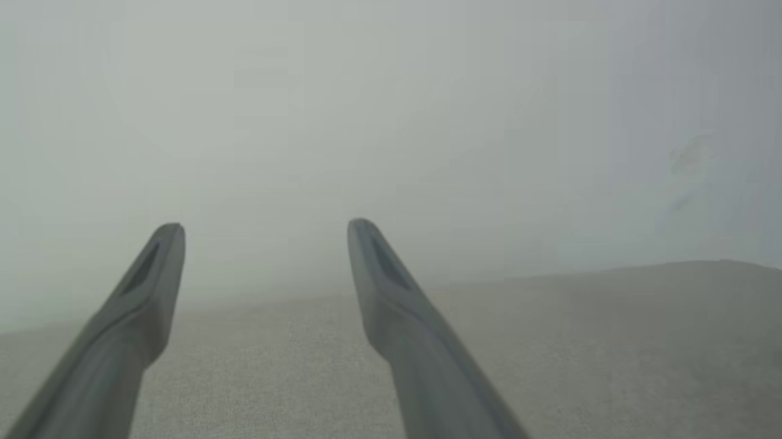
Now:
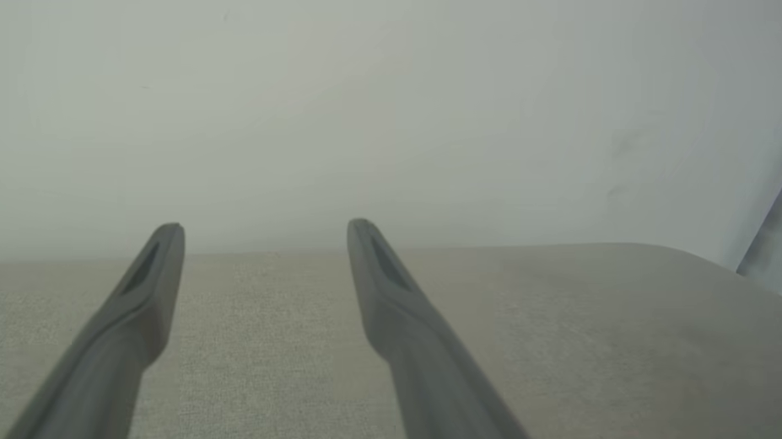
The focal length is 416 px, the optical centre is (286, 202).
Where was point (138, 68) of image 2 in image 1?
[194, 131]
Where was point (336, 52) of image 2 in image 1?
[378, 97]
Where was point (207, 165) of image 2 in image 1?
[262, 215]
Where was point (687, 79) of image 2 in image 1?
[744, 85]
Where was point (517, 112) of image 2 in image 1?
[567, 136]
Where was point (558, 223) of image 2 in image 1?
[623, 244]
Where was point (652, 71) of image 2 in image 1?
[705, 81]
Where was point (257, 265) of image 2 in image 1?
[321, 314]
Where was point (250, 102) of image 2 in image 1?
[299, 152]
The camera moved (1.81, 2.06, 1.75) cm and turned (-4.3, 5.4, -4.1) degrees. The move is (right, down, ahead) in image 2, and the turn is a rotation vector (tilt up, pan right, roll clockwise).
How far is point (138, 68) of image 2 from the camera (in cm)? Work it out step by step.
In image 1: (194, 131)
Lens distortion: small
With the camera's turn undone = (194, 131) rotated by (4.3, -5.4, 4.1) degrees = (157, 88)
Shift in y = 88 − 68 = 20 px
Pixels from centre = 88 − 202 = -114 px
Depth = (focal length × move down − pixels from centre × move ahead) / shift = (416 × 2.06 − (-114) × 1.75) / 20 = (856.96 − (-199.5)) / 20 = 1056.46 / 20 = 52.8 cm
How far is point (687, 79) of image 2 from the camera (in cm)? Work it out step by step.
In image 1: (744, 85)
Lens distortion: too large to triangulate
Depth ≈ 69.1 cm
